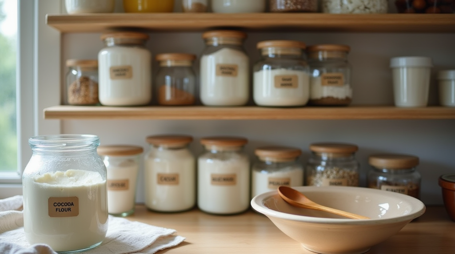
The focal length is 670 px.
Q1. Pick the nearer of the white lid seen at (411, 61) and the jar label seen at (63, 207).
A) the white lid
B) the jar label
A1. B

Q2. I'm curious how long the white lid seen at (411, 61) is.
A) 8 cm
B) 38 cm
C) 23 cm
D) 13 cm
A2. A

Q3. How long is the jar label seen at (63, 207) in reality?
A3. 5 cm

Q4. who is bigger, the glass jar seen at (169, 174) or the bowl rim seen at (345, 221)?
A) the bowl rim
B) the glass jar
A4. A

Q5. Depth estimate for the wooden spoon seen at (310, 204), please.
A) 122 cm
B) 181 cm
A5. A

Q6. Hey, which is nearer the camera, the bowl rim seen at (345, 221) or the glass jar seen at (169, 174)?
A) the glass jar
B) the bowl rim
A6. B

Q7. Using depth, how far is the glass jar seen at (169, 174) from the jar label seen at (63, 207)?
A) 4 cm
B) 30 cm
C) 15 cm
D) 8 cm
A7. B

